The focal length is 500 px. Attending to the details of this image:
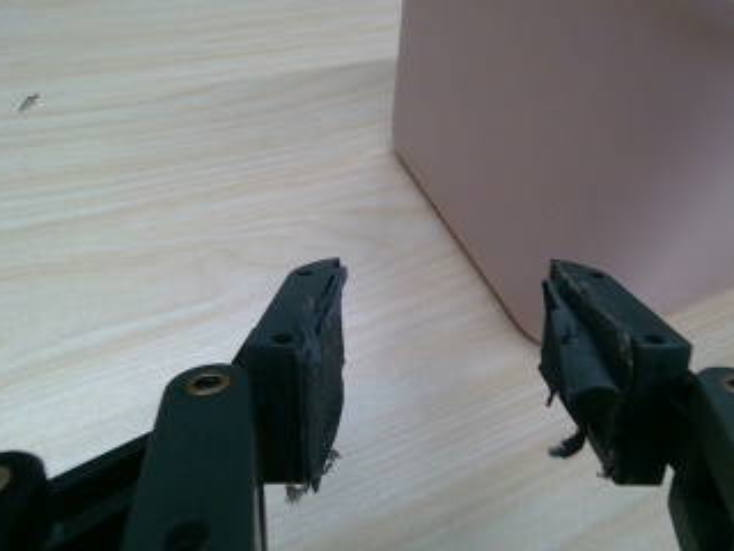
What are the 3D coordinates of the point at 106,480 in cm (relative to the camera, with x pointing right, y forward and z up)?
(-3.4, 6.8, -2.7)

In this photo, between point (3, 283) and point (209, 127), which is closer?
point (3, 283)

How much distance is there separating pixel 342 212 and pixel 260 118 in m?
0.081

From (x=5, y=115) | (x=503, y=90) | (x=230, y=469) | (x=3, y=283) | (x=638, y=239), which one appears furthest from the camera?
(x=5, y=115)

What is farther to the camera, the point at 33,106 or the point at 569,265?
the point at 33,106

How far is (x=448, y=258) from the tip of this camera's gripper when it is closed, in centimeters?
10.0

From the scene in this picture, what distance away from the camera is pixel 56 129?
24.9 centimetres

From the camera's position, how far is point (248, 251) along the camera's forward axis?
0.678 feet

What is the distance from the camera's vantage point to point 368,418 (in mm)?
165

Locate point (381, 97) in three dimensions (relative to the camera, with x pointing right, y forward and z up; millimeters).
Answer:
(9, 284, 101)

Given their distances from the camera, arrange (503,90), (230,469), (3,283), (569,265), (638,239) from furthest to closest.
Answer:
(3,283) > (503,90) > (638,239) > (569,265) > (230,469)

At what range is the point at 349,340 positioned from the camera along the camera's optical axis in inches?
7.20

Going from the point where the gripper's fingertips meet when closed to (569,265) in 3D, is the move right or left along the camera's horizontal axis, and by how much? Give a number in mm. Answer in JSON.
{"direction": "right", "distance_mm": 25}

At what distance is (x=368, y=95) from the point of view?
0.932 ft

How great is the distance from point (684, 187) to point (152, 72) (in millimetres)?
274

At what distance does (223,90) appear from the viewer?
278mm

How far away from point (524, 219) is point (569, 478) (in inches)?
3.41

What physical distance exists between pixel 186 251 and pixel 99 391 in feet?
0.204

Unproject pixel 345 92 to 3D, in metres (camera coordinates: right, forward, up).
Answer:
(-0.012, 0.284, 0.103)

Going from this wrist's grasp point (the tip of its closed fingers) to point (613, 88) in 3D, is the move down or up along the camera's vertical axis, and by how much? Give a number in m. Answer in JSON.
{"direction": "up", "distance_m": 0.052}

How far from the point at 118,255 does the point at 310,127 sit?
0.373 feet

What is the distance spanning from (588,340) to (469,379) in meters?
0.094

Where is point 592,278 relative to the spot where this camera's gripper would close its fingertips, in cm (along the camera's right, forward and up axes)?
(2.6, -1.8, 0.7)

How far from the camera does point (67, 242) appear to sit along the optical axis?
0.676 feet

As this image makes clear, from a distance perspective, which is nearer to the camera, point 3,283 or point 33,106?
point 3,283

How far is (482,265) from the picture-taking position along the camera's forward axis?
0.201 metres

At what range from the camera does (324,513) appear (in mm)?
147
